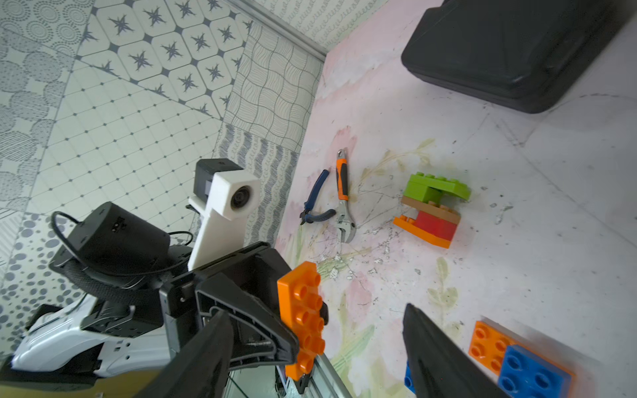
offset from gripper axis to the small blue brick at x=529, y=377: right: 15.7 centimeters, down: 9.8 centimeters
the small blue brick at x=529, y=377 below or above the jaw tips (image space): below
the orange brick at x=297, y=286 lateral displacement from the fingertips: left: 1.2 centimeters
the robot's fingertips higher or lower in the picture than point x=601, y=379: higher
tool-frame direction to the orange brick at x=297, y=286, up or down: down
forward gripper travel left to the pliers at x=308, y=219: 39.7 centimeters
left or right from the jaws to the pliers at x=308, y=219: left
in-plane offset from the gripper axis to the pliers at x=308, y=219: left: 2.0 centimeters, down: 20.3 centimeters
